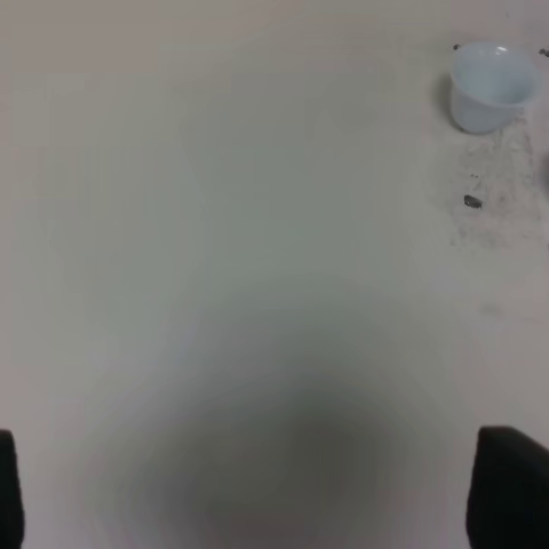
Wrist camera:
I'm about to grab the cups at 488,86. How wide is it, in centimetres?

5.1cm, roughly.

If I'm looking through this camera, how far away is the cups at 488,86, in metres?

It's 0.461m away.

